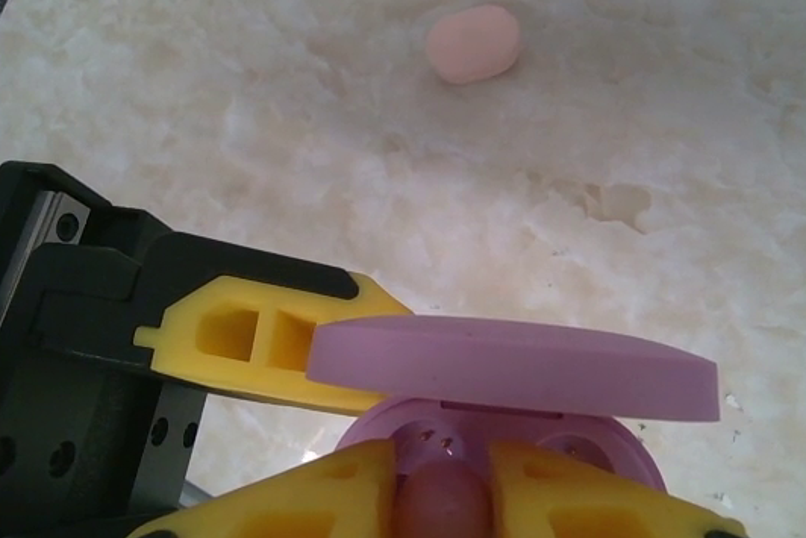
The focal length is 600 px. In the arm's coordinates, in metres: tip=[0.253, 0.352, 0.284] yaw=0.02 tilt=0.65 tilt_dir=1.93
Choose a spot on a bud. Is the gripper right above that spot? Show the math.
Bud: at (441, 525)
Spot straight below the gripper: (442, 468)
Gap right in the image ≈ 0.003 m
Gap up in the image ≈ -0.006 m
Image right, in the arm's axes = (cos(yaw), sin(yaw)) = (cos(0.02), sin(0.02)) = (1.000, 0.020)
Image up, in the arm's axes = (-sin(yaw), cos(yaw)) = (-0.020, 1.000)
Move = gap right * image right + gap up * image up = 0.003 * (1.000, 0.020) + (-0.006) * (-0.020, 1.000) = (0.003, -0.006) m
Goal = tip + move = (0.253, 0.352) + (0.003, -0.006) = (0.256, 0.346) m
Length of the move = sqrt(0.003^2 + (-0.006)^2) = 0.007 m
Lined up (within 0.02 m)? 0.007 < 0.02, so yes
